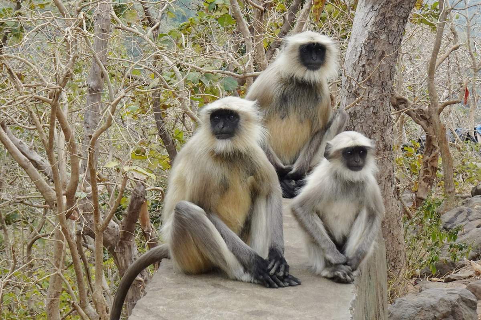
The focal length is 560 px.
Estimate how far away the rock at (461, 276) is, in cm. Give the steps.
Opposite edges: (444, 279), (474, 273)
True span ≈ 35.7 cm
Span in pixels = √((474 − 444)² + (279 − 273)²) = 31 px
Depth = focal length × true span / span in pixels = 560 × 35.7 / 31 = 644.9 cm
